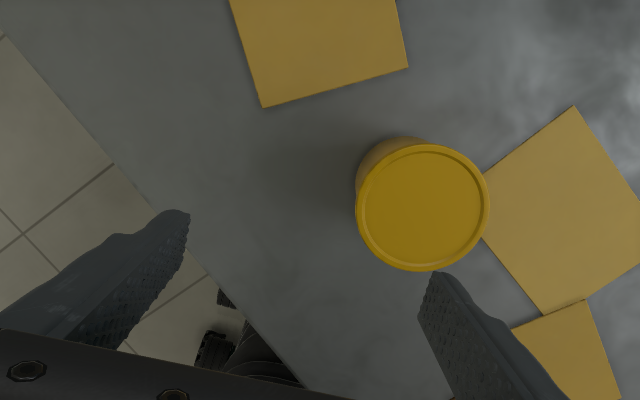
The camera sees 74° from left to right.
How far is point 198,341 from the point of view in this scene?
130.3 centimetres

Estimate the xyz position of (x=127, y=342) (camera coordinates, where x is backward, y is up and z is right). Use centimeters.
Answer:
(-130.8, -43.6, -58.9)

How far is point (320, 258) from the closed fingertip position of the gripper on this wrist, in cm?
26.1

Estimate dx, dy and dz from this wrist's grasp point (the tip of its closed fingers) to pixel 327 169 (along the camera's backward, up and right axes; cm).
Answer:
(-23.3, 5.9, 1.2)

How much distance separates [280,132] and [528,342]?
344 millimetres

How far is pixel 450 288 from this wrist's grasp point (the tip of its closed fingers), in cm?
5.9

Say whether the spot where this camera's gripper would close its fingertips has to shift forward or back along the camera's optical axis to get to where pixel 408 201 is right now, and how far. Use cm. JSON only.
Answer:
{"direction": "forward", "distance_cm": 14.9}

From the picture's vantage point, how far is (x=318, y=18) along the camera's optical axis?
0.375 metres

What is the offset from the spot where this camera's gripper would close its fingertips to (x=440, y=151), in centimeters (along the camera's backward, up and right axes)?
(-13.6, 6.5, 9.5)

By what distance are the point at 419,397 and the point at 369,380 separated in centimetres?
6.2

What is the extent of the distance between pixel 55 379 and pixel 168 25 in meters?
0.383

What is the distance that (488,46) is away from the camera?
38.3cm

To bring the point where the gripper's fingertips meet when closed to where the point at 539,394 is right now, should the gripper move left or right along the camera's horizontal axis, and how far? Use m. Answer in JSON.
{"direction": "right", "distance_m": 0.061}

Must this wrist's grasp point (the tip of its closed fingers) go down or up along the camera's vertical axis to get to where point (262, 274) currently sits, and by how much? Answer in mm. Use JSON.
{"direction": "down", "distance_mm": 49}

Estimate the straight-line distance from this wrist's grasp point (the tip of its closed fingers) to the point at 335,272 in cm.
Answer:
26.8

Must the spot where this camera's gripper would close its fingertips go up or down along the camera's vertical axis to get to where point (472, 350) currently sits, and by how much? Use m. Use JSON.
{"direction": "down", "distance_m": 0.018}

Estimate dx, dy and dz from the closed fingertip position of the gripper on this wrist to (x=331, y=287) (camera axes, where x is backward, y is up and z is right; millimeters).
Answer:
(-268, -63, 17)

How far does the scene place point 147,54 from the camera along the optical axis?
0.390 m

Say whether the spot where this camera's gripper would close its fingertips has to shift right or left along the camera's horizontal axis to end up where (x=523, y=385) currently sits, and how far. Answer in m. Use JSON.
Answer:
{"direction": "right", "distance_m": 0.058}

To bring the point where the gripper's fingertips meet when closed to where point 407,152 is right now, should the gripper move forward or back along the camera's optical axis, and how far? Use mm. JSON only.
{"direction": "forward", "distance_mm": 137}
